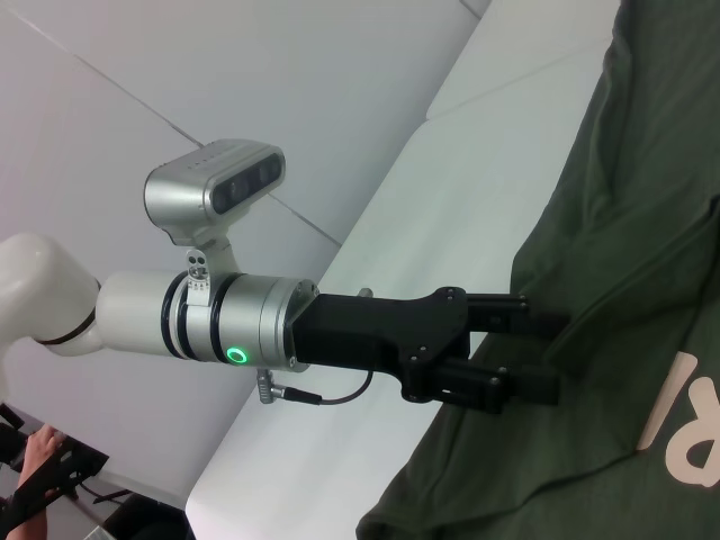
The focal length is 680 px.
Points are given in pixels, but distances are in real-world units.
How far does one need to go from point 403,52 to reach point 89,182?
484 mm

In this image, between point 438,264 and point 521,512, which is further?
point 438,264

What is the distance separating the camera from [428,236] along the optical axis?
70.8 cm

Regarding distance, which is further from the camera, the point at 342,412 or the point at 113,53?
the point at 113,53

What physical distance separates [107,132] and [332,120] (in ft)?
1.014

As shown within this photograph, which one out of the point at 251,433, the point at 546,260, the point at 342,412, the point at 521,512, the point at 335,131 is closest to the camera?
the point at 521,512

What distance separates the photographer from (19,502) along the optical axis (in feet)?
5.111

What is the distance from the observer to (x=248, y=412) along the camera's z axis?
0.887m

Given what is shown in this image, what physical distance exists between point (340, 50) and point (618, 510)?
82.0cm

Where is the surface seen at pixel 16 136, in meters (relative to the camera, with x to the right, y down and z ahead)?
(-0.442, -0.172, 0.870)

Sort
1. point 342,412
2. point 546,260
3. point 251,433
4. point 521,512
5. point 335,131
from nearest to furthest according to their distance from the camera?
point 521,512 < point 546,260 < point 342,412 < point 251,433 < point 335,131

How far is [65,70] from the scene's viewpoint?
2.891ft

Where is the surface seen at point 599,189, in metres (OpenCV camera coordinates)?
(0.153, -0.055, 0.452)

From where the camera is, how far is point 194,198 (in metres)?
0.374

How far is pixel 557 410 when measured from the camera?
374 mm

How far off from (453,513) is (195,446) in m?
0.652

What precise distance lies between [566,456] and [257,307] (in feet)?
0.630

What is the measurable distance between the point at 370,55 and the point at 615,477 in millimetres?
810

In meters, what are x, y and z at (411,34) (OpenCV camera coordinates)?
(0.067, -0.356, 1.022)

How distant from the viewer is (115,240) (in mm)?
926

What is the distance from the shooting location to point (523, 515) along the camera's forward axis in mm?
353

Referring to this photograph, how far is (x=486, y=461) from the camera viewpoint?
15.51 inches

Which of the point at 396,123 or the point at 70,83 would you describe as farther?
the point at 396,123
